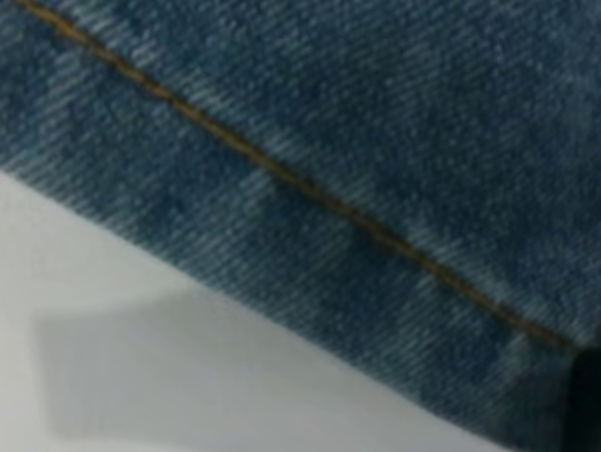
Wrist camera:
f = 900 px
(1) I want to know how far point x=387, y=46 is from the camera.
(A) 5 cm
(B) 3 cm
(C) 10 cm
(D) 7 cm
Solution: C
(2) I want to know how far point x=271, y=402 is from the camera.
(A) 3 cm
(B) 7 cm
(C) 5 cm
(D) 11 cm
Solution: D
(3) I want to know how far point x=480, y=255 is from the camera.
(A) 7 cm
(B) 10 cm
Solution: B
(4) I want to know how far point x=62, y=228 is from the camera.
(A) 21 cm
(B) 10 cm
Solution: B
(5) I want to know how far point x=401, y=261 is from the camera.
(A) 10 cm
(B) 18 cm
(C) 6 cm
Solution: A
